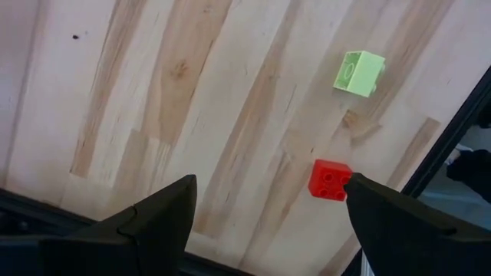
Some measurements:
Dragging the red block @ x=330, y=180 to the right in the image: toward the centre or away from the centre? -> away from the centre
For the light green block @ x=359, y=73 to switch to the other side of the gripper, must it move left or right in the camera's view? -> left
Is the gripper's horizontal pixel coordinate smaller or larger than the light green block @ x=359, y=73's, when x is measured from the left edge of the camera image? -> smaller
